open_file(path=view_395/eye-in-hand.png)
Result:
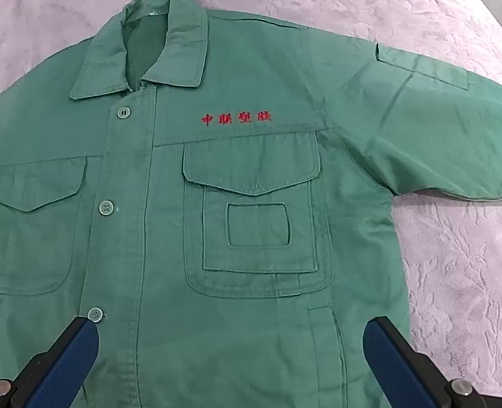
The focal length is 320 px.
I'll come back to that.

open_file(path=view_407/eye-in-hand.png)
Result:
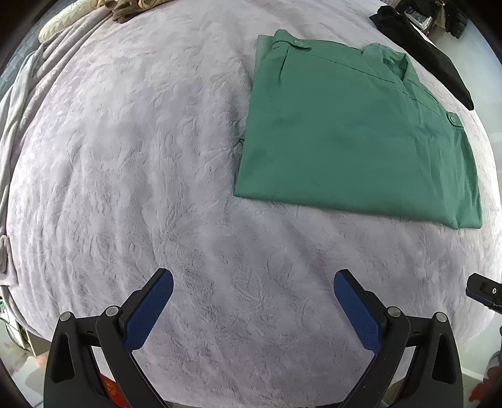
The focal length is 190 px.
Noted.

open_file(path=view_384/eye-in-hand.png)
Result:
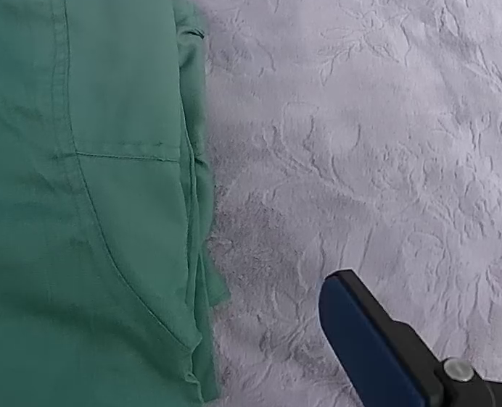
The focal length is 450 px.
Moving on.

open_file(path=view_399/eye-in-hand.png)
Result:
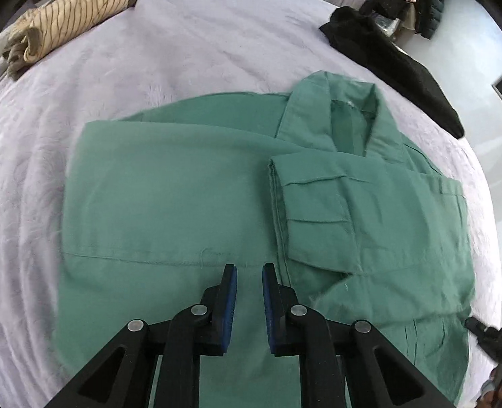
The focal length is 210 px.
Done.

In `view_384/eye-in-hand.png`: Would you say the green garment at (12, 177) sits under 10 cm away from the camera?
no
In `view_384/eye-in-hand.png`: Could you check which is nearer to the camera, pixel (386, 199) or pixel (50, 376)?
pixel (50, 376)
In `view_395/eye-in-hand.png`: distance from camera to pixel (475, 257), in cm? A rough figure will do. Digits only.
25
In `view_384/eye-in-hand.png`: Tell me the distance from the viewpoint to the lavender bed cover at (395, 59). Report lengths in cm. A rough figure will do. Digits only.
30
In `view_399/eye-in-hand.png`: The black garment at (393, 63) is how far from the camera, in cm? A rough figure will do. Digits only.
34
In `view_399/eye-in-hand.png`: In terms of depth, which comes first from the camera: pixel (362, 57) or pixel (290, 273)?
pixel (290, 273)
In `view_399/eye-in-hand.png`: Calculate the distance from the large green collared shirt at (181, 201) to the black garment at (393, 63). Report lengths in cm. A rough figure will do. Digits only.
57
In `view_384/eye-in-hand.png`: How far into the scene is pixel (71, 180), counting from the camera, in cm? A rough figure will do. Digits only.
25
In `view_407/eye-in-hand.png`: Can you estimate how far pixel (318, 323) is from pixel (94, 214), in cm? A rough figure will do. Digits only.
33
